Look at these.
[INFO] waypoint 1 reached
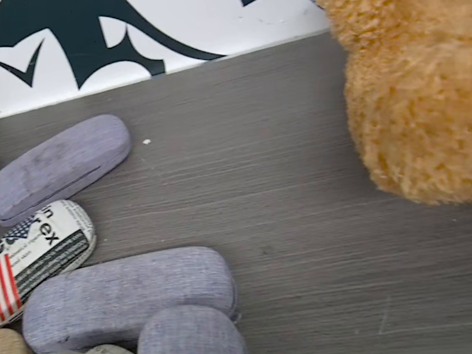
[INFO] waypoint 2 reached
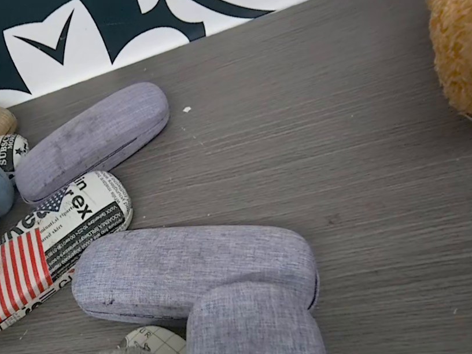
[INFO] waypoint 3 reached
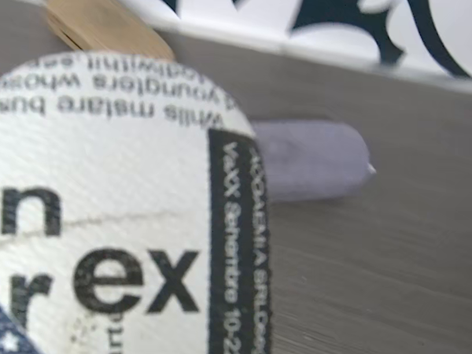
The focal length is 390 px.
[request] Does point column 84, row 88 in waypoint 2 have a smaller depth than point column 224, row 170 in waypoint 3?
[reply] no
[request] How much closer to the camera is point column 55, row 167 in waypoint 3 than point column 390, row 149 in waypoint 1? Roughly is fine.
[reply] 15 centimetres
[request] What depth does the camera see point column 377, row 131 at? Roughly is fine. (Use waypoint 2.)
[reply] 33 centimetres
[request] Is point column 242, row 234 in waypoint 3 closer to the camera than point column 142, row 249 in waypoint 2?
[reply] yes
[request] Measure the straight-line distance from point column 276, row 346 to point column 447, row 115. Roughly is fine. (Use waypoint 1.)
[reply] 16 centimetres
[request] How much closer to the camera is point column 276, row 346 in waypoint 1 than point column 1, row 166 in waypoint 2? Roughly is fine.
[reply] 8 centimetres
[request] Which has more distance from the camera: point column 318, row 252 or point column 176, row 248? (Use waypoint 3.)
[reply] point column 318, row 252
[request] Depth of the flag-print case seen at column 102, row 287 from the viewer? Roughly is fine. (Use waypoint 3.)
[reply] 6 centimetres
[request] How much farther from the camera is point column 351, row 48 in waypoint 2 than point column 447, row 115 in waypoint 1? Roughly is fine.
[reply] 21 centimetres
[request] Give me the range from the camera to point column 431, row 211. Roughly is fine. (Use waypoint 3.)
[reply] 41 centimetres
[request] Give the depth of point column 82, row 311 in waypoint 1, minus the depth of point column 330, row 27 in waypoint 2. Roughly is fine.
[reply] -18 centimetres
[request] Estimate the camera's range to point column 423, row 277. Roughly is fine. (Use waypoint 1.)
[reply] 30 centimetres
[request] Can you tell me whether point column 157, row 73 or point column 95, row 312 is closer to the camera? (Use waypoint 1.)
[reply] point column 95, row 312
